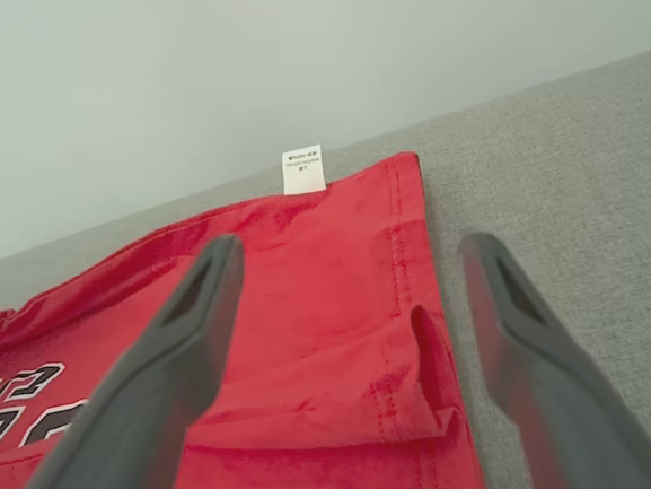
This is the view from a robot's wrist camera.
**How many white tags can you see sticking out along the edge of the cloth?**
Just one.

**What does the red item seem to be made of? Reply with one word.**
Fabric

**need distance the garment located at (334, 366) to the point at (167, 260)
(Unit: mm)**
189

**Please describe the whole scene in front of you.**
A red piece of cloth with a small white label lies on a grey textured surface, with folds and part of some black-and-white lettering showing at the lower left. Two dark grey gripper fingers reach in from the bottom, and a plain pale surface fills the background at the top.

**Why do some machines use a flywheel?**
A flywheel stores rotational energy and helps keep the machine's speed steady.

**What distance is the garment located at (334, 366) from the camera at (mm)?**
199

